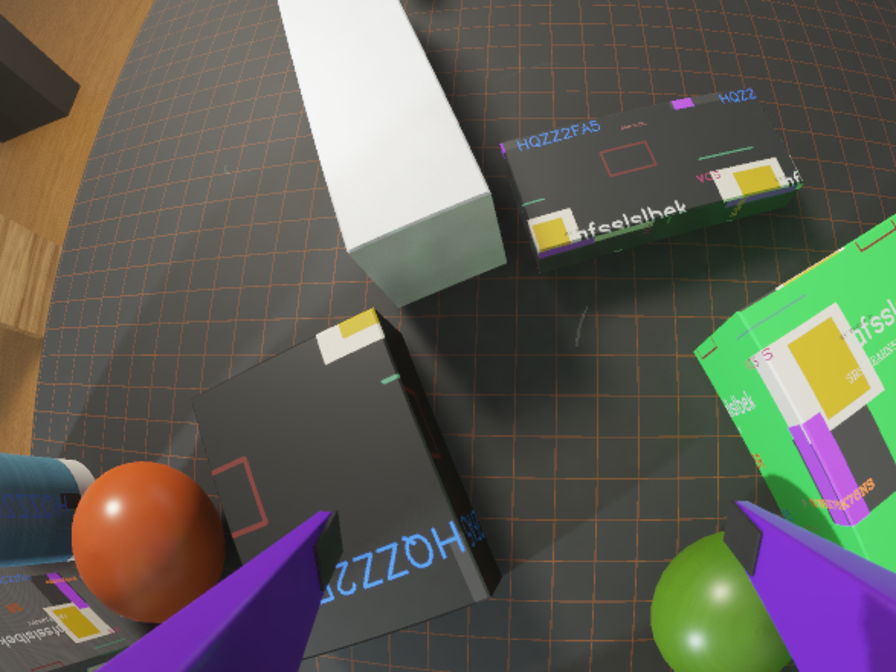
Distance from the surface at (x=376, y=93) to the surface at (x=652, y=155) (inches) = 4.3
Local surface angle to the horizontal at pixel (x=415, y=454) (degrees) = 0
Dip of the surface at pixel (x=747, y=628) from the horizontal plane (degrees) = 9
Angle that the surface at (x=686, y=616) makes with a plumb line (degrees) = 40
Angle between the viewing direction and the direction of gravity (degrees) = 18
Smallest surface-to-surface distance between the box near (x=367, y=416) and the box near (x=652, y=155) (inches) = 2.4
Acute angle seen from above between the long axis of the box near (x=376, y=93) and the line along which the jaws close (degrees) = 69
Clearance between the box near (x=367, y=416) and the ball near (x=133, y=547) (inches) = 0.5
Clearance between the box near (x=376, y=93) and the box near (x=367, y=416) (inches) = 0.5
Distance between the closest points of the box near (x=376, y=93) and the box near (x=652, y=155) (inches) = 0.5
